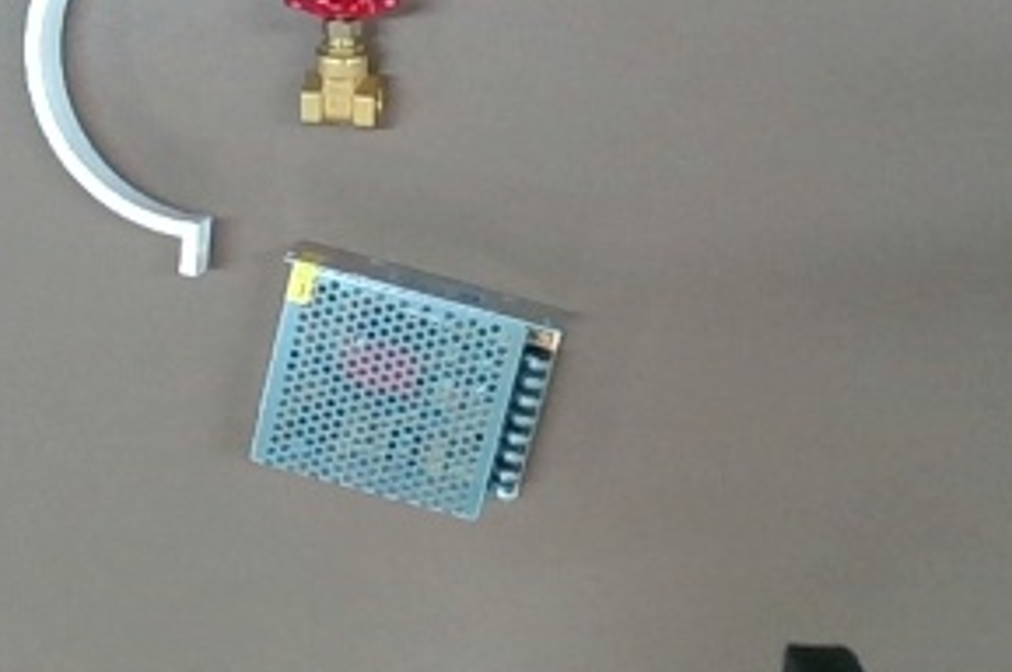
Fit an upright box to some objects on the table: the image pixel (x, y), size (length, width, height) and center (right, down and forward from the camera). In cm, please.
metal power supply: [407, 386]; [12.6, 10.9, 3.9]; [-4.5, 1.9, 63.6] cm

